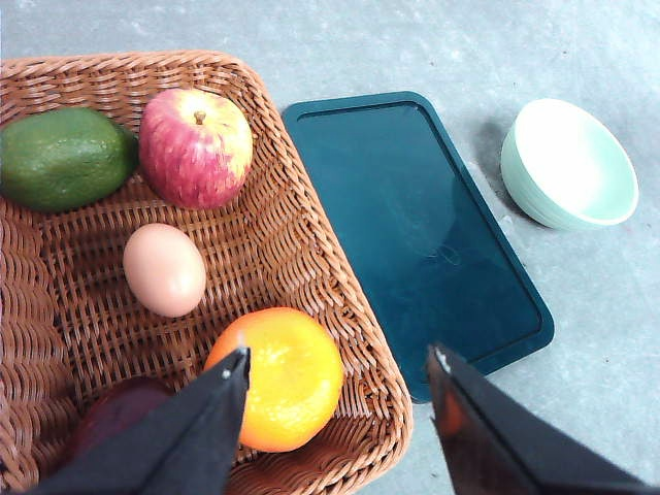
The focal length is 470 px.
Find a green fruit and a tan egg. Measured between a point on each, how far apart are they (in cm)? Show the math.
Green fruit: at (67, 157), depth ≈ 26.9 cm
Tan egg: at (163, 263), depth ≈ 27.2 cm
Offset in the image plane ≈ 8.1 cm
Depth offset = 27.2 - 26.9 = 0.3 cm
Total distance = sqrt(offset in the image plane^2 + depth offset^2) = sqrt(8.1^2 + 0.3^2) = 8.1 cm
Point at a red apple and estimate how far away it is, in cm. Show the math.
Position in the image: (196, 134)
Opposite edges: (195, 90), (195, 207)
Size in pixels = 207 - 90 = 117 px
Actual size ≈ 7.6 cm
Distance from the camera = focal length * actual size / size in pixels = 470 * 7.6 / 117 = 30.5 cm
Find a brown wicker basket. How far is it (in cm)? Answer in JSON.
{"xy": [76, 334], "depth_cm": 27.5}
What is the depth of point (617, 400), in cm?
40.2
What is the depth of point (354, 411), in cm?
28.4
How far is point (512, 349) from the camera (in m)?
0.382
